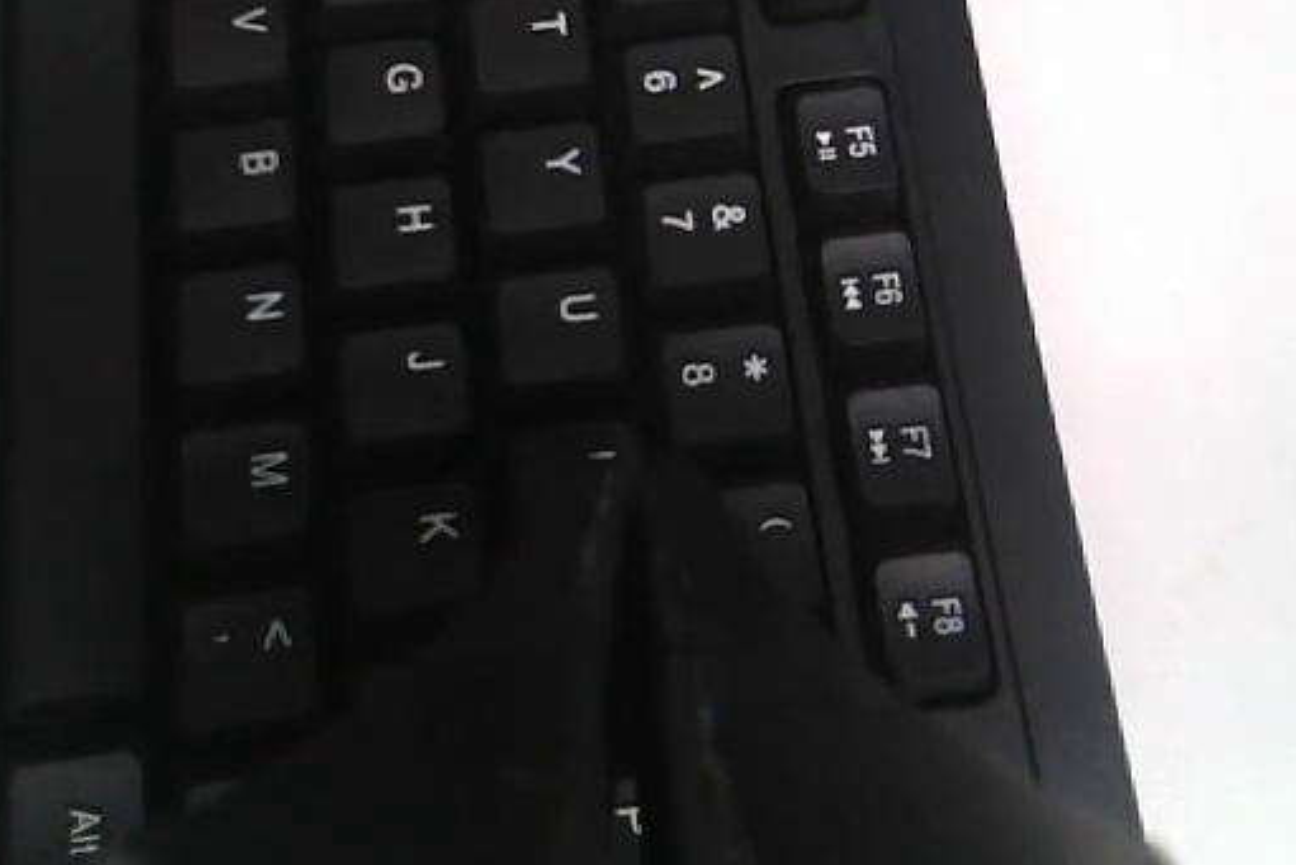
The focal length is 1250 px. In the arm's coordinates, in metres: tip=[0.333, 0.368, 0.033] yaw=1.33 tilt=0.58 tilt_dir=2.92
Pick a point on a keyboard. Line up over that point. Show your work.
Keyboard: pixel (389, 90)
Spot straight below the gripper: (625, 604)
Error right in the picture ≈ -0.031 m
Error up in the picture ≈ 0.062 m
Picture right, in the arm's axes = (cos(yaw), sin(yaw)) = (cos(1.33), sin(1.33)) = (0.238, 0.971)
Picture up, in the arm's axes = (-sin(yaw), cos(yaw)) = (-0.971, 0.238)
Move = error right * picture right + error up * picture up = -0.031 * (0.238, 0.971) + 0.062 * (-0.971, 0.238) = (-0.068, -0.015) m
New position = tip + move = (0.333, 0.368) + (-0.068, -0.015) = (0.265, 0.353) m
Length of the move = sqrt((-0.068)^2 + (-0.015)^2) = 0.070 m
Lined up to begin with (within 0.02 m)? 0.070 >= 0.02, so no
